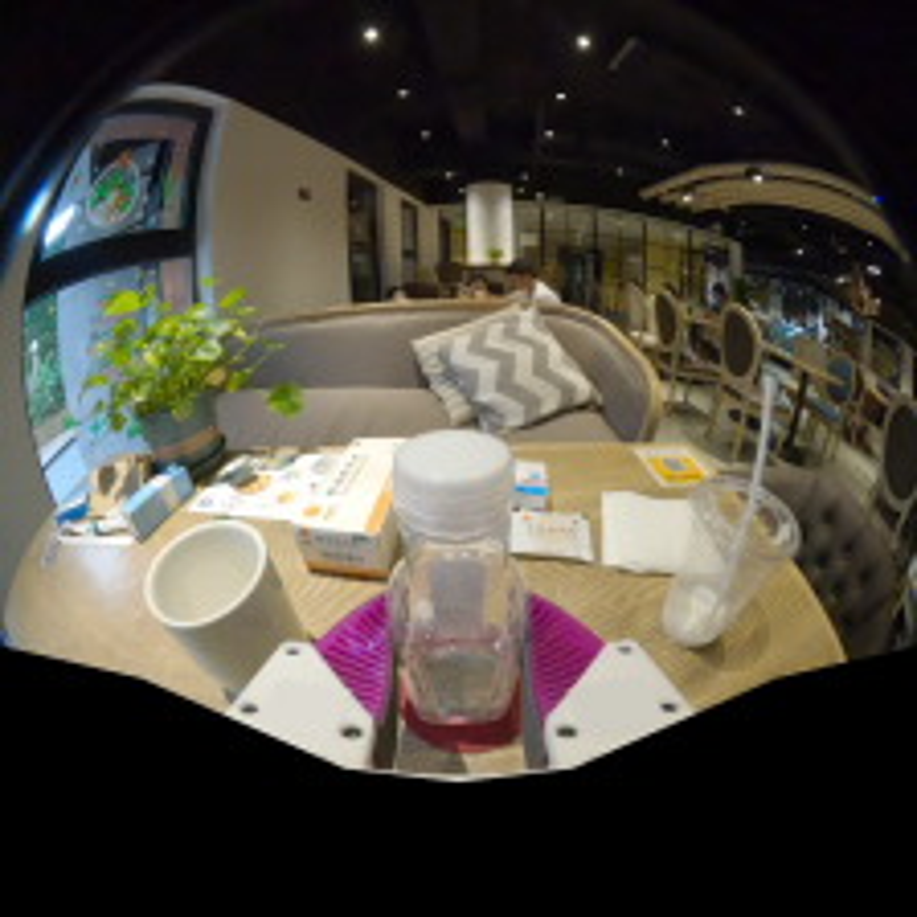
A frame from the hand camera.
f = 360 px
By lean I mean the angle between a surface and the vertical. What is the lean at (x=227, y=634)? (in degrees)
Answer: 0
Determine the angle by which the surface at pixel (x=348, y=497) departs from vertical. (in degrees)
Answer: 88
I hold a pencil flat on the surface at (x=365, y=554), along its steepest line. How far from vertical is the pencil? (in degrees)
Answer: 2
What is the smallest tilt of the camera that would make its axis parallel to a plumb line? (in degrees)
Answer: 61
